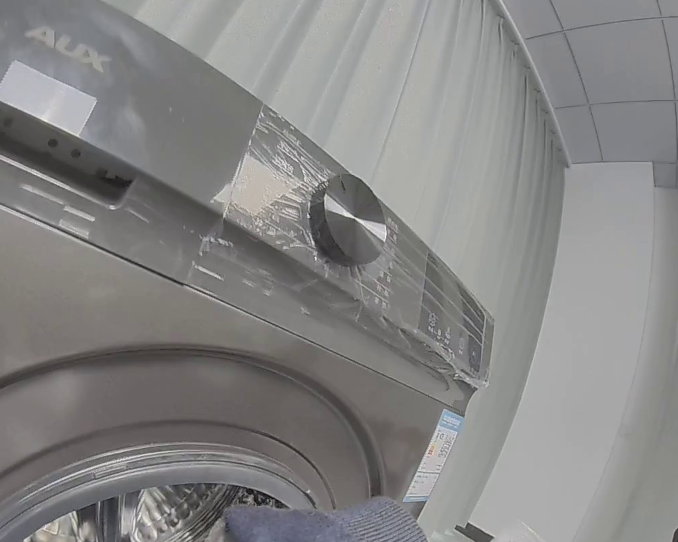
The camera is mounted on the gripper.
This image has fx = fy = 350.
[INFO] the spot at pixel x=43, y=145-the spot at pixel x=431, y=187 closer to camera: The spot at pixel x=43, y=145
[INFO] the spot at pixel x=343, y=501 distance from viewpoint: 29cm
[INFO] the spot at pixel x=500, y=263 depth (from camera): 188cm
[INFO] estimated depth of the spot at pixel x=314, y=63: 96cm
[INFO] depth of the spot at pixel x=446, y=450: 40cm
